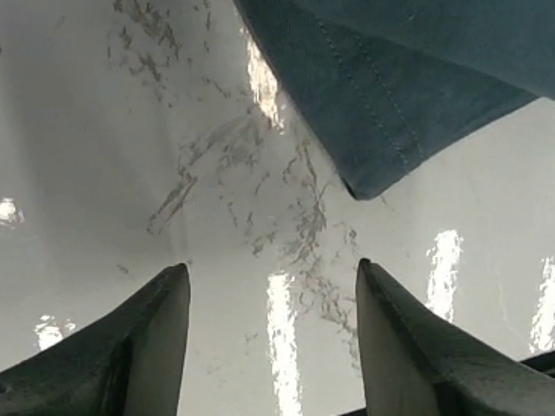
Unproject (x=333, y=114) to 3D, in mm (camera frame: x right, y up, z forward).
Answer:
(14, 24, 149)

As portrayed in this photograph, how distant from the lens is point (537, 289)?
208 mm

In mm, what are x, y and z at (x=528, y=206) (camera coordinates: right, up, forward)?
(79, 0, 187)

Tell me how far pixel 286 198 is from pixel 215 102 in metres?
0.034

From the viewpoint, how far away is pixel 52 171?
135 mm

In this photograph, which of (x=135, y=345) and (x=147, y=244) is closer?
(x=135, y=345)

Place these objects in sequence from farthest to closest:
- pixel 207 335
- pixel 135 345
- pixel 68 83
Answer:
pixel 207 335
pixel 68 83
pixel 135 345

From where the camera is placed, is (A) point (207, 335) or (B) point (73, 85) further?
(A) point (207, 335)

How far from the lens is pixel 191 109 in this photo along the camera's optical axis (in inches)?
5.44

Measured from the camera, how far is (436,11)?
5.22 inches

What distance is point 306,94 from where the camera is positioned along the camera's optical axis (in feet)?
0.474

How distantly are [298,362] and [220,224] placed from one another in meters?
0.060

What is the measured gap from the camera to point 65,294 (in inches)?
5.96

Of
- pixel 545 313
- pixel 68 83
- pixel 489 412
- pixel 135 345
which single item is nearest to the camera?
pixel 489 412

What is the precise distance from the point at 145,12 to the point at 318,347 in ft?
0.374

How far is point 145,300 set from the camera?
0.117 meters

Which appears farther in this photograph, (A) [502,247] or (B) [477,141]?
(A) [502,247]

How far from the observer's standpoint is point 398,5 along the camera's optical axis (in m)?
0.130

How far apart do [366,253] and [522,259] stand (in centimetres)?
6.0

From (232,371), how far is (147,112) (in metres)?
0.087

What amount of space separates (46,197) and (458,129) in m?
0.108

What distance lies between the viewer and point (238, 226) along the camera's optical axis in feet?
0.516

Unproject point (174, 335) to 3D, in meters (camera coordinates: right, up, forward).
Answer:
(-0.022, -0.027, 0.128)
